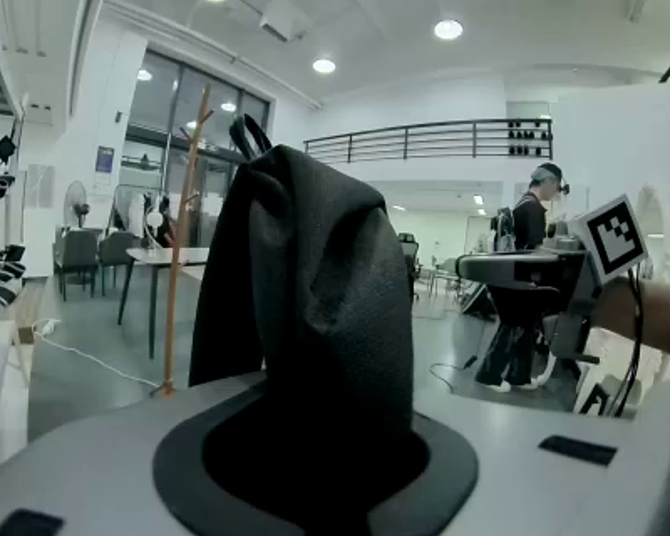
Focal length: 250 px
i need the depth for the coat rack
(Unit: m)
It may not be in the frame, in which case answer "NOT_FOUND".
1.03
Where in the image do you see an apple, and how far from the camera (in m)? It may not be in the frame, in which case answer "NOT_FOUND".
NOT_FOUND
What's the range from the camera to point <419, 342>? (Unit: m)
2.71
